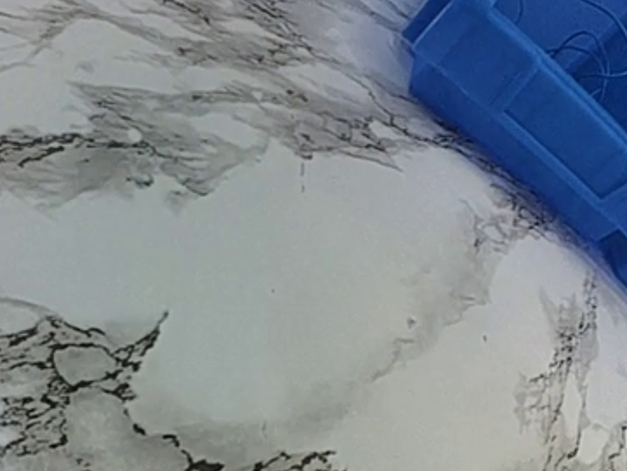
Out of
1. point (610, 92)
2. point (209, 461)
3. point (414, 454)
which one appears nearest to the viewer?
point (209, 461)

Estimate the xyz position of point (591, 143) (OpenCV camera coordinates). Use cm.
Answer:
(11.8, -4.1, 23.0)

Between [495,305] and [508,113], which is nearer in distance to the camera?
[495,305]

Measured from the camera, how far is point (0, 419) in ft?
0.297

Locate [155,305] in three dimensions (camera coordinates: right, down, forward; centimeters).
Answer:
(-3.4, 1.5, 12.4)

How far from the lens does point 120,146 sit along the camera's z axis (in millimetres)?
144

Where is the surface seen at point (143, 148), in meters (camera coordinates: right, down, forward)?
(-0.044, -0.023, 0.148)

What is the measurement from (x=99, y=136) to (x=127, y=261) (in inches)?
1.47

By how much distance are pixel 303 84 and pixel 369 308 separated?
3.62 inches

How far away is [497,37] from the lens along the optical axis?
0.694 feet

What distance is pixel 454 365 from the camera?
0.169m

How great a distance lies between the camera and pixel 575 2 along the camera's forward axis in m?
0.388

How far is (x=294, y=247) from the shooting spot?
0.522 ft

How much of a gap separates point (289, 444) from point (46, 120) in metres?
0.098

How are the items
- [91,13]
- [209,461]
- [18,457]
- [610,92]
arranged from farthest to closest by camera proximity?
[610,92] → [91,13] → [209,461] → [18,457]

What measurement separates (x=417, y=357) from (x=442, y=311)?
0.078ft

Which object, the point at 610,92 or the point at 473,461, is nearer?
the point at 473,461

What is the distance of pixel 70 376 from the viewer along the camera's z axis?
10.3 cm

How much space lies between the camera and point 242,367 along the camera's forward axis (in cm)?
12.7

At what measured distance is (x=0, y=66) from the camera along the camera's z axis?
0.446 feet

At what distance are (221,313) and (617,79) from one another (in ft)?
1.093

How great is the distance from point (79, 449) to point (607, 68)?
1.308ft
